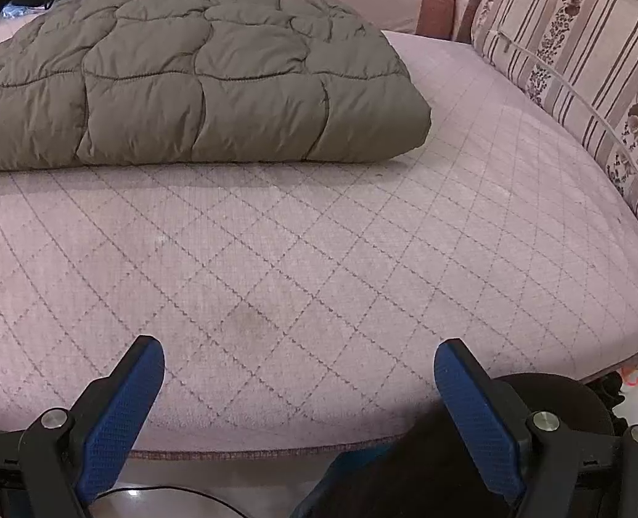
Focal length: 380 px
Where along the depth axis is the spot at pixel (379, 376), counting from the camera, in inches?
The camera is 9.2 in from the spot at pixel (379, 376).
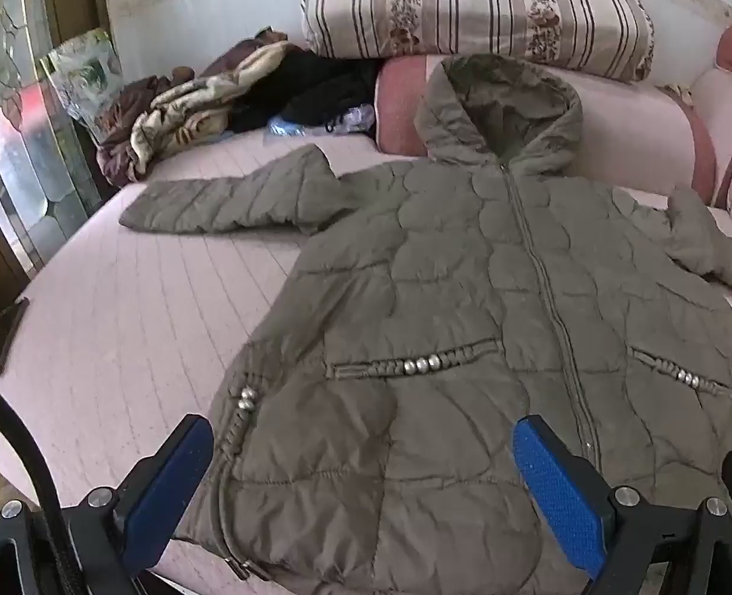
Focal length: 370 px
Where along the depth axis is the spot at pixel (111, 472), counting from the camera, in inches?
The camera is 8.2 in from the spot at pixel (111, 472).
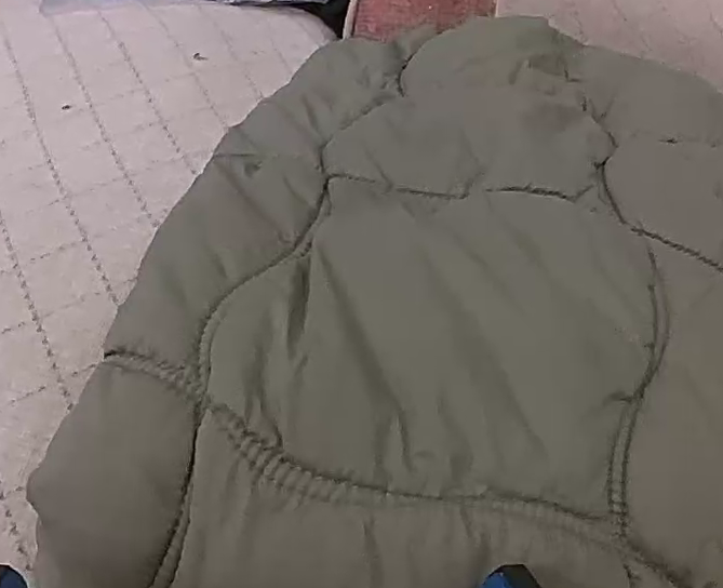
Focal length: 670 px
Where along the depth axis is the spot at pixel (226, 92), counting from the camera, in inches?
The camera is 15.5 in from the spot at pixel (226, 92).
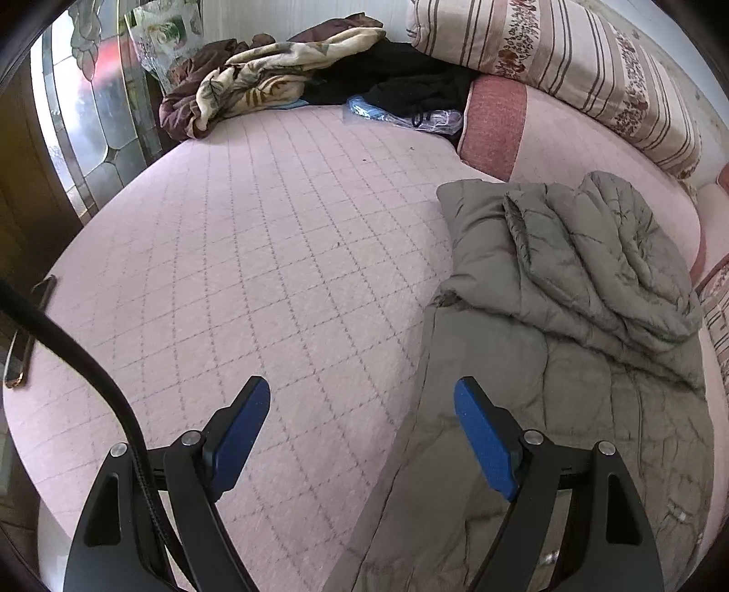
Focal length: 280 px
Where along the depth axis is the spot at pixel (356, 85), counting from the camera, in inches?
The camera is 18.8 in from the spot at pixel (356, 85).
